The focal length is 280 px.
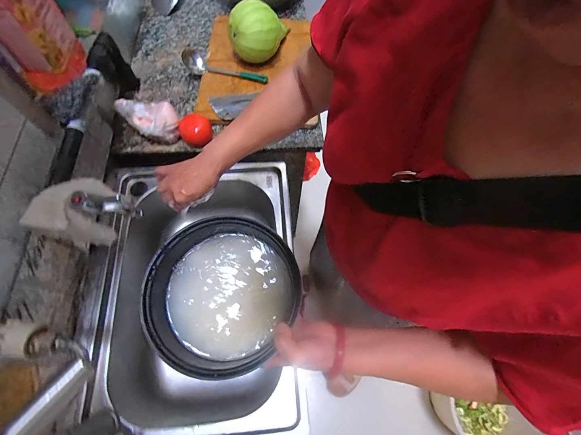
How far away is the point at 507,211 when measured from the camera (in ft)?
0.599

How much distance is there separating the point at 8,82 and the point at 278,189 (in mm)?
455

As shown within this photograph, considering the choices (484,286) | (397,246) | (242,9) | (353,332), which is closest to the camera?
(484,286)

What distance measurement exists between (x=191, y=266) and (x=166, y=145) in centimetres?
33.8

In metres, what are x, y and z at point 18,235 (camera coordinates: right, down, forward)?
(-0.383, 0.025, 0.387)

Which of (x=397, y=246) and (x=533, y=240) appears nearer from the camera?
(x=533, y=240)

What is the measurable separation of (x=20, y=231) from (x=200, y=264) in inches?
9.92

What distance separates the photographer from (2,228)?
14.39 inches

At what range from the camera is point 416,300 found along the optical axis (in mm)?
268

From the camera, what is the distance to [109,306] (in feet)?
1.677

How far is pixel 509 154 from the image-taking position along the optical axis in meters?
0.163

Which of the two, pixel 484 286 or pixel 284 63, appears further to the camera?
pixel 284 63

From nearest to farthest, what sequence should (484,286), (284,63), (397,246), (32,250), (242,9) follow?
(484,286), (397,246), (32,250), (242,9), (284,63)

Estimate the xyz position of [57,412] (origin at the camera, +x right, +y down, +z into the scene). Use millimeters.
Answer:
(-215, 181, 254)

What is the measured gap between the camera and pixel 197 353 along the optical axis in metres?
0.389

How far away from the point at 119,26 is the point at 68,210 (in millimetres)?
594

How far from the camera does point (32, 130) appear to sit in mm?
421

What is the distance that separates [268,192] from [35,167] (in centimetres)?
39.7

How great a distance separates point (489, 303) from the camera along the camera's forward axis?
0.210 meters

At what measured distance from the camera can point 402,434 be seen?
1.127m

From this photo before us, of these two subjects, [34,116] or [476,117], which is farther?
[34,116]

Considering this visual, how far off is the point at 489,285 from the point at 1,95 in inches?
23.79

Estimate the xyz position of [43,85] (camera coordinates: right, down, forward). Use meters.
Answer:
(-0.466, -0.250, 0.519)
